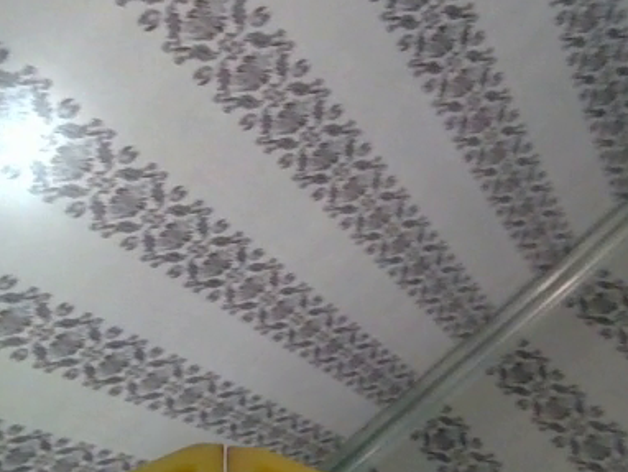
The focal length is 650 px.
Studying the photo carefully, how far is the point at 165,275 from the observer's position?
0.55 m

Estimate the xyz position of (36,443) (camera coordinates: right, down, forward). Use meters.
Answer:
(-0.264, 0.199, 0.585)

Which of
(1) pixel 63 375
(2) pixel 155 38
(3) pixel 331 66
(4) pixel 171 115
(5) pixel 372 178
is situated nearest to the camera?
(2) pixel 155 38

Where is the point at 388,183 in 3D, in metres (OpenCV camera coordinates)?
(0.069, -0.050, 0.632)

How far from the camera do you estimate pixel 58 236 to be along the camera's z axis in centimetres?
46.0

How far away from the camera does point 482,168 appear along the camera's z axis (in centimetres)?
69.8

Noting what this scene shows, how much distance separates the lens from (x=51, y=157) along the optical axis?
1.378 feet

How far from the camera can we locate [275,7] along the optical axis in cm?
45.0

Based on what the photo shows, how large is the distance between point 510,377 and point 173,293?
51.4 cm

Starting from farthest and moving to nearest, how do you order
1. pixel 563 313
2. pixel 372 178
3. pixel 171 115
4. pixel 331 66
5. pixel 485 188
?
pixel 563 313
pixel 485 188
pixel 372 178
pixel 331 66
pixel 171 115

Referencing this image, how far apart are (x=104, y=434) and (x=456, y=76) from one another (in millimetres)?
481

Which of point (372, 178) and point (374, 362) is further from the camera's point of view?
point (374, 362)

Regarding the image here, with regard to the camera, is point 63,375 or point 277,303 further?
point 277,303

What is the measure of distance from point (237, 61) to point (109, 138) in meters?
0.11

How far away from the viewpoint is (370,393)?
873mm

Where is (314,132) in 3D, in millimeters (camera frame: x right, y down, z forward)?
(-1, -85, 542)

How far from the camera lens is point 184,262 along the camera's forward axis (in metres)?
0.55

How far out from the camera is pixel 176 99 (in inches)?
17.69

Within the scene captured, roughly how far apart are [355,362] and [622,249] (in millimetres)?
378

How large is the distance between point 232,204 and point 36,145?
17.6cm

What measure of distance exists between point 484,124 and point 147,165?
34.6 centimetres

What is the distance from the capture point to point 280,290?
64.2cm

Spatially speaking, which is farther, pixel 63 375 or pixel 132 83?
pixel 63 375
